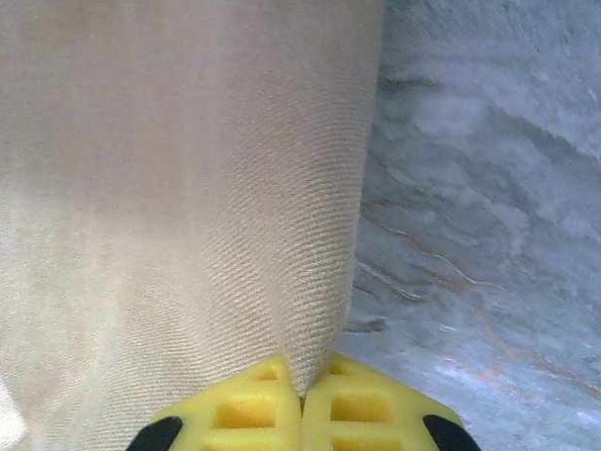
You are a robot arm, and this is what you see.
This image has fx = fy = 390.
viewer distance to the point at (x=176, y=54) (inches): 6
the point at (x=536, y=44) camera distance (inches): 5
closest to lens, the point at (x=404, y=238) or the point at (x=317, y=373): point at (x=317, y=373)
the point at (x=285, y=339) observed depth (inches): 3
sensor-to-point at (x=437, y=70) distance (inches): 5
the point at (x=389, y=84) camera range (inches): 6
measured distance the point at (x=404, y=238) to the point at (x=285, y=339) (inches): 3
